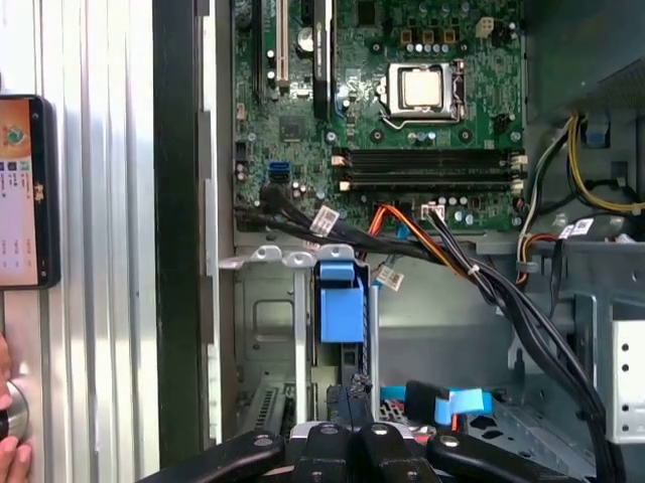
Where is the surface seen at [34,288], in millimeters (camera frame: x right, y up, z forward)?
(-248, -36, 340)

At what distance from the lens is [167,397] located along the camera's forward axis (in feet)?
0.581

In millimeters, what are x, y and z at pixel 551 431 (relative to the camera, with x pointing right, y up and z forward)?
(169, -137, 291)

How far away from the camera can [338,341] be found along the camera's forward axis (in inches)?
7.73

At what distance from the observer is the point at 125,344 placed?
0.354 metres

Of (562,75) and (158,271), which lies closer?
(158,271)

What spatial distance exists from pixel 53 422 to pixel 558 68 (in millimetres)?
516

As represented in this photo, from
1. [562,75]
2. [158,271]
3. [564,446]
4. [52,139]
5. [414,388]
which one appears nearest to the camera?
[414,388]

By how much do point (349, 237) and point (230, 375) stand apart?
143 millimetres

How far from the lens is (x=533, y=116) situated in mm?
338

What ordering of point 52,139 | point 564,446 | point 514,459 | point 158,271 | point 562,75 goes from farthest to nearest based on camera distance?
point 52,139
point 562,75
point 564,446
point 158,271
point 514,459

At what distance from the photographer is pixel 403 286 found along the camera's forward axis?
35.5 cm

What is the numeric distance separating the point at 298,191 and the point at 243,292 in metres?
0.101

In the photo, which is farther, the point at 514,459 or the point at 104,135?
the point at 104,135

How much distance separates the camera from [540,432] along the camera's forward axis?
11.13 inches

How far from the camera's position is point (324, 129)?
0.335 meters

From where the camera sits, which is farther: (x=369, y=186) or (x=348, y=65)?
(x=348, y=65)

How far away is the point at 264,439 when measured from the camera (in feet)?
0.357

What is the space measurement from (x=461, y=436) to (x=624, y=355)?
0.135 m

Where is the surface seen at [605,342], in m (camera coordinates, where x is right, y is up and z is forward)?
(0.143, -0.049, 0.199)

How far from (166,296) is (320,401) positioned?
9.2cm

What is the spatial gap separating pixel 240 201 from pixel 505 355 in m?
0.271

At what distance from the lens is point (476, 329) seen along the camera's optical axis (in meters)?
0.356
